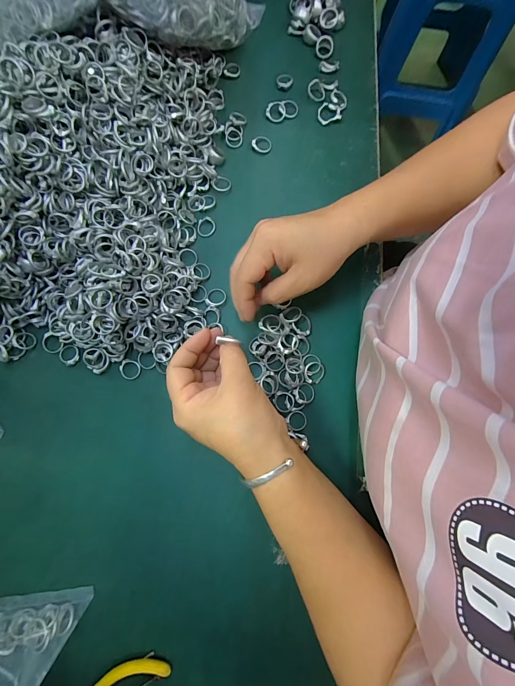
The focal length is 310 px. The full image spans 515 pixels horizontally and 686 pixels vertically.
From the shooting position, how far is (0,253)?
286 mm

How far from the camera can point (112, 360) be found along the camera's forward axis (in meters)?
0.32

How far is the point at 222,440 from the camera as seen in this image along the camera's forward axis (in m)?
0.21

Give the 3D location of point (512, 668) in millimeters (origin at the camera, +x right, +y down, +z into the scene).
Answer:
(92, 117, 111)

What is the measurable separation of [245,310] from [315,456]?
15.5cm

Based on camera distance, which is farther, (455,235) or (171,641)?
(171,641)

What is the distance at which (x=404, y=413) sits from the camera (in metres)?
0.19

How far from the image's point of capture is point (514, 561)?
0.12 meters

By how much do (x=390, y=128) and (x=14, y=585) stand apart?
142.3 centimetres

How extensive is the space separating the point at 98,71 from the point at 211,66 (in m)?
0.14

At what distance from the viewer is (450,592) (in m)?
0.14

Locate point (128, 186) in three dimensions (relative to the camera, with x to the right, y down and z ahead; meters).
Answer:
(-0.129, -0.156, 0.308)

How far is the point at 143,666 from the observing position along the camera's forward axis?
0.26m

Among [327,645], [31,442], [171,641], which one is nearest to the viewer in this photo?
[327,645]

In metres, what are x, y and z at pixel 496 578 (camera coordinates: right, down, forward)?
(0.094, 0.093, 0.121)

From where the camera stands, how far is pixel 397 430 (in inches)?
7.57

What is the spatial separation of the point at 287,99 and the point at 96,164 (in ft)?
0.77

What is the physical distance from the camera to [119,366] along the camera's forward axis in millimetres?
317

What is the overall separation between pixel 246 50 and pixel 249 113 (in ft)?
0.33

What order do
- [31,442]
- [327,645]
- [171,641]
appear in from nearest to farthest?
[327,645], [171,641], [31,442]

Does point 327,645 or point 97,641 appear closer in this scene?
point 327,645

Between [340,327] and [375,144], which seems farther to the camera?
[375,144]

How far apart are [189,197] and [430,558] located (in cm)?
37.1
